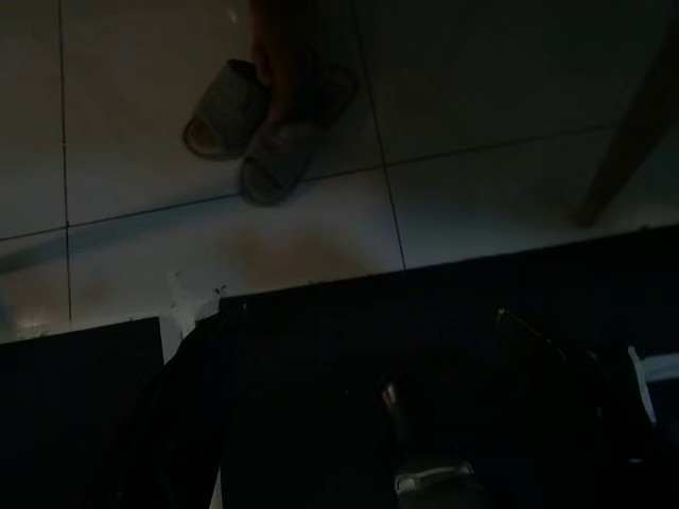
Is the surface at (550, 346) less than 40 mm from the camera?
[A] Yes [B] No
[B] No

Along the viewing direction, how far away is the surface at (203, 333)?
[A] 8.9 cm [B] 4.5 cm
[A] 8.9 cm

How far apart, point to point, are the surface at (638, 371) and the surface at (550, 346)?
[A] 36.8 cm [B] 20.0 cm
[A] 36.8 cm

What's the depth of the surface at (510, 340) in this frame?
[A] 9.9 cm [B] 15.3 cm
[A] 9.9 cm

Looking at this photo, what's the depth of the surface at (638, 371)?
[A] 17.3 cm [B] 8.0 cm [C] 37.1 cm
[C] 37.1 cm

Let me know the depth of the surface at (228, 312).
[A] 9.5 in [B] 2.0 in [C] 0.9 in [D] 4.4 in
[D] 4.4 in

